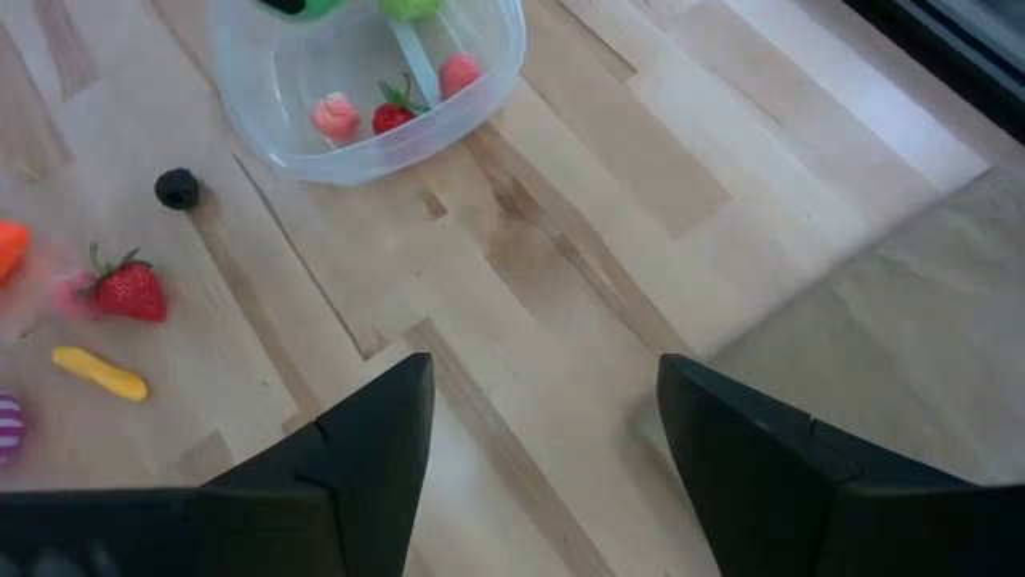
The dark berry at pixel (x=176, y=186): how wide?
24 millimetres.
If you stretched a string from the dark berry at pixel (x=176, y=186) straight to the strawberry at pixel (x=125, y=290), how long would it be?
69 millimetres.
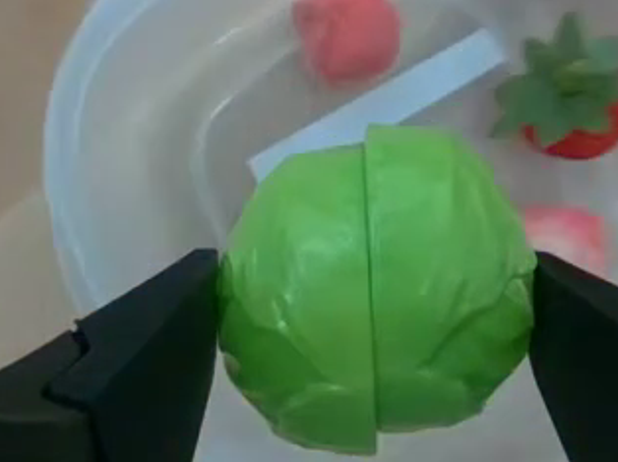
The green fruit at pixel (x=380, y=260): how wide?
48 millimetres.
If you stretched a string from the green fruit at pixel (x=380, y=260) straight to the strawberry at pixel (x=565, y=101), how long would it be?
105 millimetres.
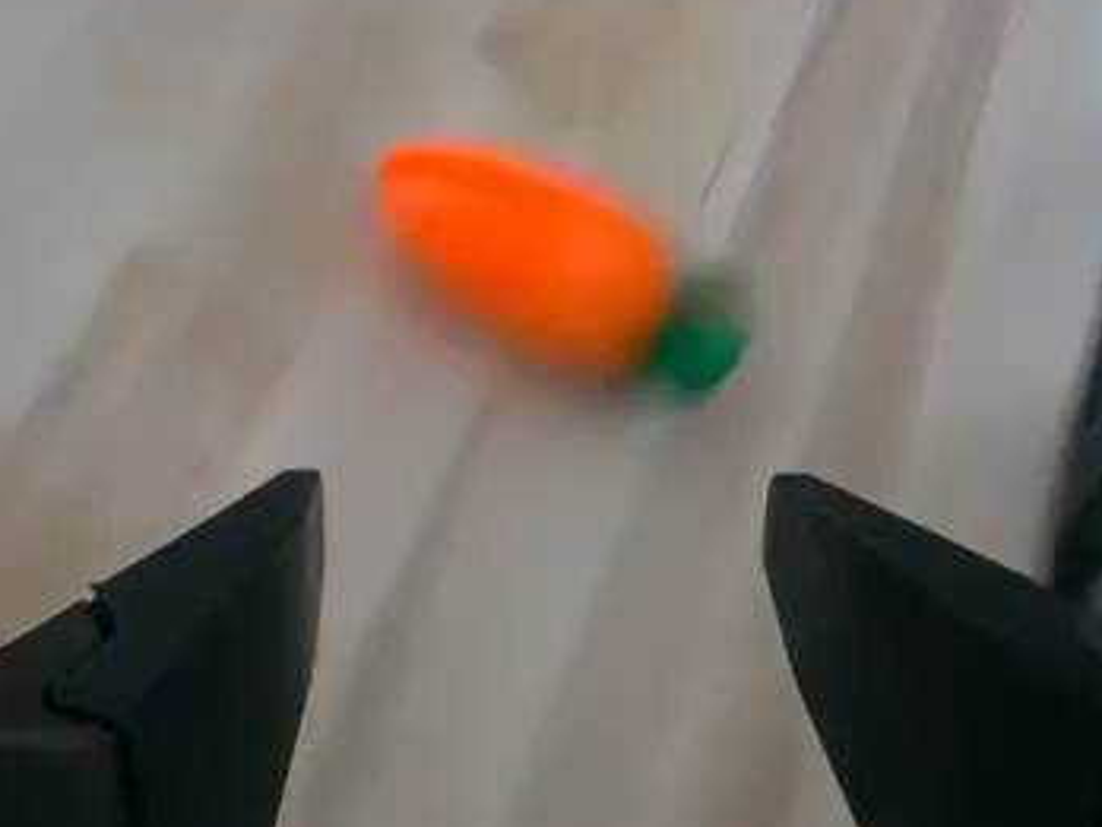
The orange toy carrot at pixel (x=527, y=242): how wide?
39 millimetres.
